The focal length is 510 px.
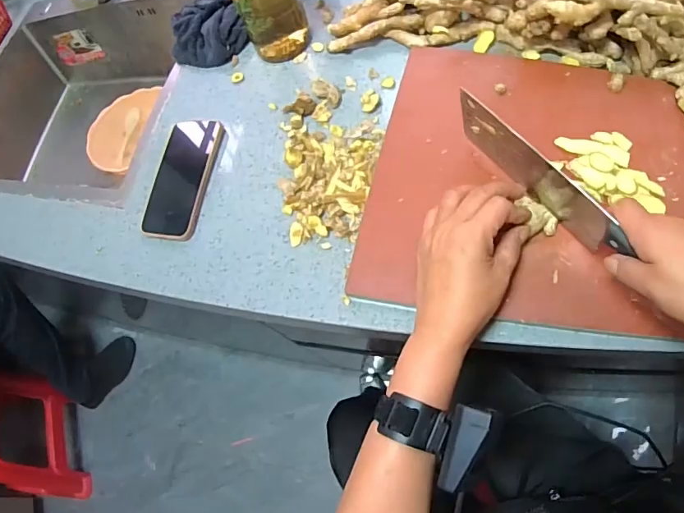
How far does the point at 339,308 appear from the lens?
1.554ft

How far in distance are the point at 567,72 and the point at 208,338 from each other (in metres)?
1.18

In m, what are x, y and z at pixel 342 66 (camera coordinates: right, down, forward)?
(-0.007, -0.227, 0.579)

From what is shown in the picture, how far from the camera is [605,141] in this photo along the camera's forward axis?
443 mm

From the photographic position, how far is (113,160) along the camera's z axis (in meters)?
0.89

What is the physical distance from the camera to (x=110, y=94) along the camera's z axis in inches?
40.16

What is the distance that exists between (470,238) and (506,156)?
137 mm

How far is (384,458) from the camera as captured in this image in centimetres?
36.2

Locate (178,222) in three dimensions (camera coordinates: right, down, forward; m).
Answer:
(-0.186, -0.035, 0.546)

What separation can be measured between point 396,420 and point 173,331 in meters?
1.16

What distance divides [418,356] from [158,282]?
0.31m

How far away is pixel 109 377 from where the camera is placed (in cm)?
142.2

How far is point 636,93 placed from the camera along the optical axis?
0.46m

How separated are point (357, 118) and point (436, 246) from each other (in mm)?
204

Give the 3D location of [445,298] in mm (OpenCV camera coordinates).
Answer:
(81, 33, 393)

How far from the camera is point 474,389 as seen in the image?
65.1 centimetres

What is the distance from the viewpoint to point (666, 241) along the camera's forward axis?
28.8 centimetres
